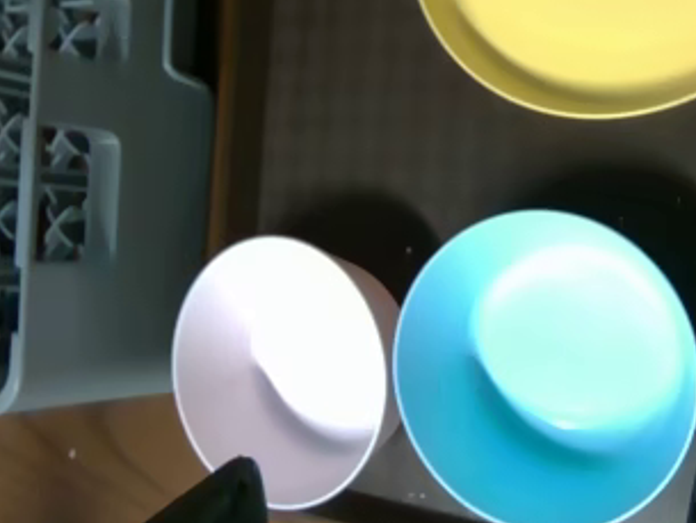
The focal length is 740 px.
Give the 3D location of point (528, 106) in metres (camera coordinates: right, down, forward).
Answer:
(0.075, -0.064, 0.299)

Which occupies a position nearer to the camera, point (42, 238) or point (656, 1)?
point (656, 1)

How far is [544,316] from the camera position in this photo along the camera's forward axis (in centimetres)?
30.7

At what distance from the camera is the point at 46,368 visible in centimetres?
36.3

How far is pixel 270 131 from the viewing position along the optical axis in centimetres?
39.7

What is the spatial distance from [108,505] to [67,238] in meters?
0.190

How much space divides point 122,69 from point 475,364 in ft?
0.724

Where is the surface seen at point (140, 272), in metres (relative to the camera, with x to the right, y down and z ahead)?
(-0.103, 0.006, 0.397)

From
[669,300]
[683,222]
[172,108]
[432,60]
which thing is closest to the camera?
[669,300]

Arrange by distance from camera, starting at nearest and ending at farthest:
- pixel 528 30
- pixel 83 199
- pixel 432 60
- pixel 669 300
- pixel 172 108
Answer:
1. pixel 669 300
2. pixel 528 30
3. pixel 432 60
4. pixel 83 199
5. pixel 172 108

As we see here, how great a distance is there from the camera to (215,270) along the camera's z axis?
0.355 meters

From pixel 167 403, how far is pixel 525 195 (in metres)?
0.245

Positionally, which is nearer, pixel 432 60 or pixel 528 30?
pixel 528 30

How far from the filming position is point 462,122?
1.095ft

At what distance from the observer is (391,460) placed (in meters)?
0.356

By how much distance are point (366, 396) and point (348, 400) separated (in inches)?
0.46

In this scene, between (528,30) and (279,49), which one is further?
(279,49)

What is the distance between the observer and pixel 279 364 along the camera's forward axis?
15.18 inches

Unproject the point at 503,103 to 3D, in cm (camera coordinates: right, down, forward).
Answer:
(6.9, -7.0, 32.2)

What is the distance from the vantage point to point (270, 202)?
0.397 metres

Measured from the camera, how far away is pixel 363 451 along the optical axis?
1.107 ft

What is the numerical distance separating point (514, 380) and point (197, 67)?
246 millimetres

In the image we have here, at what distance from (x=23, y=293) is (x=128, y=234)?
0.058 metres
